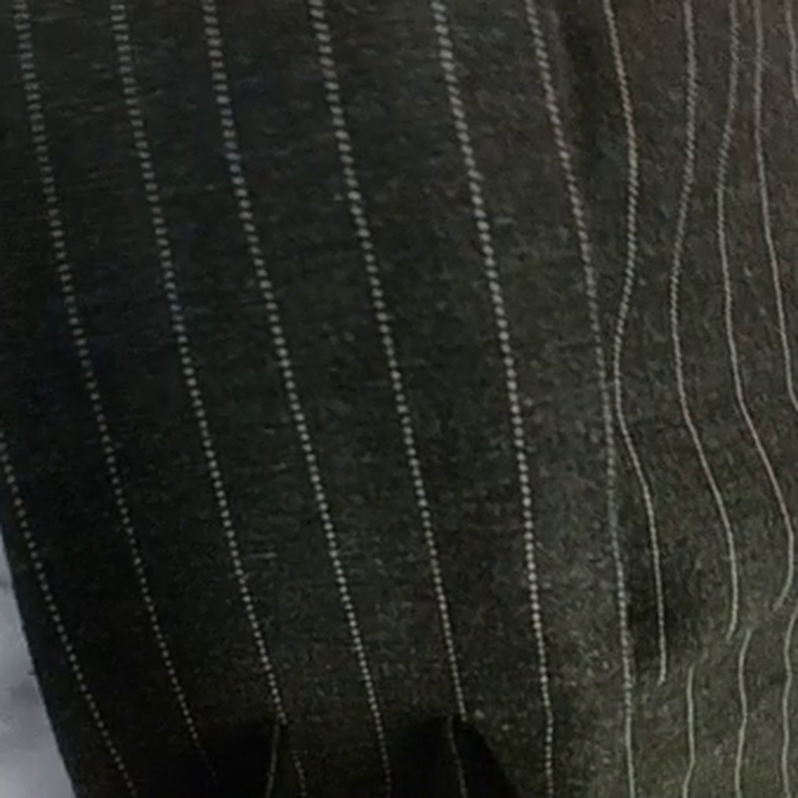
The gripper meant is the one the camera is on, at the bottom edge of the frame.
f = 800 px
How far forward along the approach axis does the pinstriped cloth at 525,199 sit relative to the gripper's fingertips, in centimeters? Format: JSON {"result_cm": 2.9}
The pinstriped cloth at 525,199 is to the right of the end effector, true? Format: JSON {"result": true}
